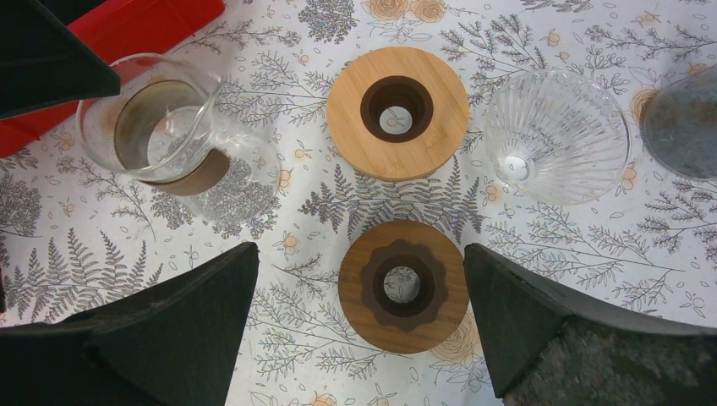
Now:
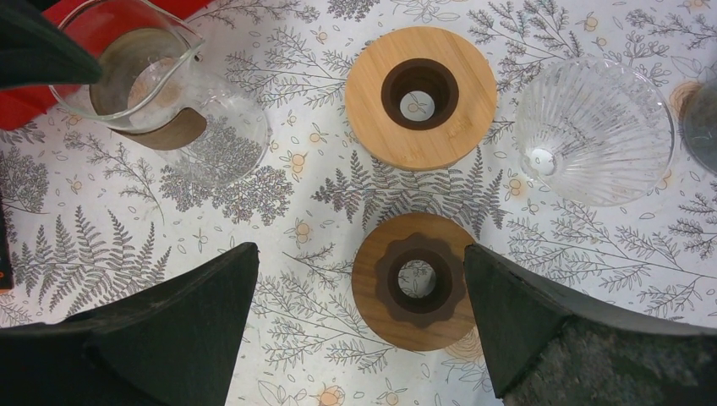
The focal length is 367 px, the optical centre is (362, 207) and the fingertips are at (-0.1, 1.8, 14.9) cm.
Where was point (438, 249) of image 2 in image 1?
[420, 255]
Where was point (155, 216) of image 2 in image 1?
[146, 234]
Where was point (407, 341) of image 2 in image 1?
[394, 344]
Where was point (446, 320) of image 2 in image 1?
[430, 323]
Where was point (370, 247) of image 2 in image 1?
[355, 255]
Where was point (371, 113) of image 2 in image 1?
[352, 128]
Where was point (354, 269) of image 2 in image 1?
[341, 277]
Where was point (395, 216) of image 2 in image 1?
[378, 225]
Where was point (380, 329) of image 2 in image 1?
[367, 334]
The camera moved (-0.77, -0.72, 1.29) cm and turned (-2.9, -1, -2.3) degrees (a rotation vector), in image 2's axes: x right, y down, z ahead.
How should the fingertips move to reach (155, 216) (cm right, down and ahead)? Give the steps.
Same point in image 1: (146, 234)
Lens distortion: small
With the camera's turn undone = (146, 234) rotated by (2.9, 1, 2.3) degrees = (154, 207)
Shift in y = 207 - 216 = -9 px, too small to triangulate
Depth ≈ 31.6 cm
Right of the camera ≈ -18.0 cm
Down from the camera ≈ 0.8 cm
From the fingertips = (right, down, depth) - fingertips = (-18.0, 0.8, 31.6) - (-0.1, 1.8, 14.9) = (-17.9, -1.0, 16.7) cm
Between the fingers? no
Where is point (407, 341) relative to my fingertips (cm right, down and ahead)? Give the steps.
Same point in image 1: (394, 344)
Lens distortion: small
With the camera's turn undone = (394, 344) rotated by (2.9, 1, 2.3) degrees = (395, 325)
Shift in y = 325 - 341 = -16 px
Pixels from centre = 325 - 207 = 118 px
Depth = (focal length × move down - pixels from centre × move ahead) / shift = (367 × (-0.72) - 118 × 1.29) / (-16) = (-264.24 - 152.22) / (-16) = -416.46 / (-16) = 26.0 cm
Right of the camera = (x - centre x) × depth / focal length = (407 - 362) × 26.0 / 367 = 3.2 cm
Down from the camera = (y - centre y) × depth / focal length = (341 - 207) × 26.0 / 367 = 9.5 cm
From the fingertips = (right, down, depth) - fingertips = (3.2, 9.5, 26.0) - (-0.1, 1.8, 14.9) = (3.3, 7.7, 11.1) cm
Between the fingers? no
